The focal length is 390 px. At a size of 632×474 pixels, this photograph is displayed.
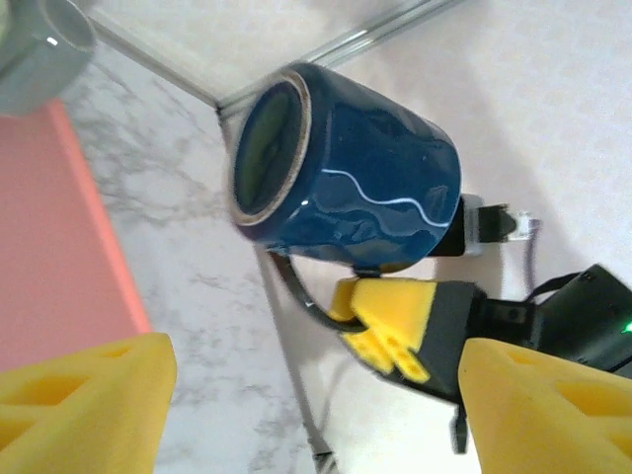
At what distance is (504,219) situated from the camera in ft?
0.804

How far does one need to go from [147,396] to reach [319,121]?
104mm

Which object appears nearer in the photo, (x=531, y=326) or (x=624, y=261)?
(x=531, y=326)

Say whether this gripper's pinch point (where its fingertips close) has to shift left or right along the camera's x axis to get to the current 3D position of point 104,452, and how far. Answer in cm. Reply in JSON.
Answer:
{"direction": "left", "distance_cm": 3.8}

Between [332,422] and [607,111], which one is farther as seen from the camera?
[332,422]

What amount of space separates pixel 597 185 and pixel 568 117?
118 millimetres

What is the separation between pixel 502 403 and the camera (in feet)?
0.245

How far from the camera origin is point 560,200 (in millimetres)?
614

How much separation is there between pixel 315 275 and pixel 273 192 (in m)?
0.609

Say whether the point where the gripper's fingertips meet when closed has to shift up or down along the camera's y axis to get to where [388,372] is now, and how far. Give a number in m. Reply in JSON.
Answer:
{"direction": "down", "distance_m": 0.049}

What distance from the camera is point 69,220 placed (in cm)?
37.8

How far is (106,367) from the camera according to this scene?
2.86 inches

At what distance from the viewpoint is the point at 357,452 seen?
0.715 metres

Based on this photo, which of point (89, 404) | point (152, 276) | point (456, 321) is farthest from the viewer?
point (152, 276)

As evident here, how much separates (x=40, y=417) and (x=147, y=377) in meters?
0.025

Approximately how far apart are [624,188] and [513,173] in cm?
15.7

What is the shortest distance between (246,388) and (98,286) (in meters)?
0.267

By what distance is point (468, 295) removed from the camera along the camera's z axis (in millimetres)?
207

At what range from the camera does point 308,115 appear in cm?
14.4

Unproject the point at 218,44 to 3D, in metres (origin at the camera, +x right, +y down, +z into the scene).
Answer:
(-0.162, -0.322, 0.650)

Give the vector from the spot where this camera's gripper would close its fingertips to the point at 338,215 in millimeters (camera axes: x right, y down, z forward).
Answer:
(8, -37, 57)

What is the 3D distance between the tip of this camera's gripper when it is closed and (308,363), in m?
0.695

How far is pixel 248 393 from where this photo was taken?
55.2cm

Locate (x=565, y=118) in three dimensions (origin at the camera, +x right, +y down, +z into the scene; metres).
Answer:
(0.404, -0.187, 0.616)

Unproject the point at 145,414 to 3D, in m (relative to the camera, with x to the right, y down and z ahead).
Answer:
(-0.036, 0.038, 0.081)

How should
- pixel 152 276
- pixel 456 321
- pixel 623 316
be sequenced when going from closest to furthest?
pixel 456 321 < pixel 623 316 < pixel 152 276

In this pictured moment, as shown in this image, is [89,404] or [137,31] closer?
[89,404]
